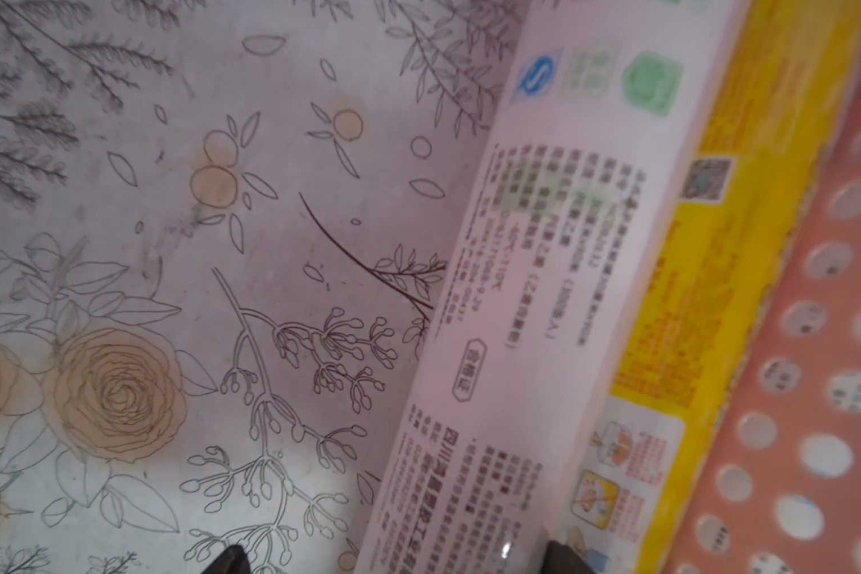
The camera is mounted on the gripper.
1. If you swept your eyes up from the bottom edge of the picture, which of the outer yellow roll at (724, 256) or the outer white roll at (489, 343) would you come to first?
the outer white roll
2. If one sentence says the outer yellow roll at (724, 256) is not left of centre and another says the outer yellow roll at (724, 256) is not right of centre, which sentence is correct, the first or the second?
the first
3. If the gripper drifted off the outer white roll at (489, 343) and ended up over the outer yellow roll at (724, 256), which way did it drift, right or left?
right
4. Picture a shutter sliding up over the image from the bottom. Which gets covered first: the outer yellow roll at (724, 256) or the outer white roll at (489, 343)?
the outer white roll
